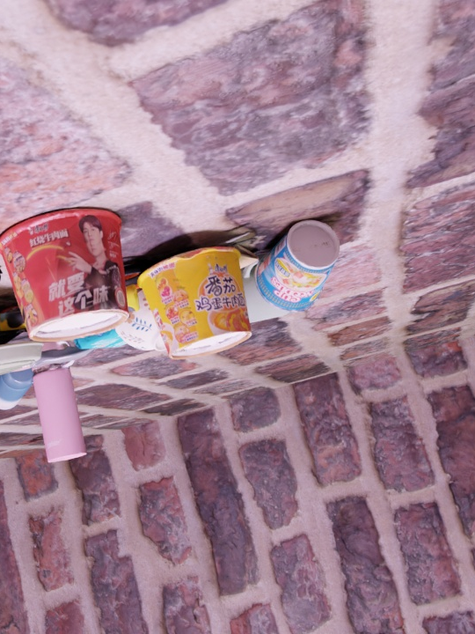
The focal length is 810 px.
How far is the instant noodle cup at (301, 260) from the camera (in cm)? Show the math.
Opposite edges: (332, 229), (268, 302)
Real size parallel to the image plane: about 12.9 cm
Size in pixels = sqrt((332 - 268)^2 + (302 - 229)^2) = 97 px
Depth = focal length * real size / size in pixels = 810 * 12.9 / 97 = 107.7 cm
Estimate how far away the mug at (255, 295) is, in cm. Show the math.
Opposite edges: (257, 263), (271, 319)
Real size parallel to the image plane: about 8.3 cm
Size in pixels = sqrt((271 - 257)^2 + (319 - 263)^2) = 58 px
Depth = focal length * real size / size in pixels = 810 * 8.3 / 58 = 115.9 cm
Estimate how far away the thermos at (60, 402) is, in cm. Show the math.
Opposite edges: (46, 342), (67, 460)
Real size parallel to the image plane: about 19.9 cm
Size in pixels = sqrt((67 - 46)^2 + (460 - 342)^2) = 120 px
Depth = focal length * real size / size in pixels = 810 * 19.9 / 120 = 134.3 cm
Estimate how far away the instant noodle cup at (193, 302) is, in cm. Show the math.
Opposite edges: (136, 285), (242, 256)
Real size parallel to the image plane: about 13.9 cm
Size in pixels = sqrt((242 - 136)^2 + (285 - 256)^2) = 110 px
Depth = focal length * real size / size in pixels = 810 * 13.9 / 110 = 102.4 cm
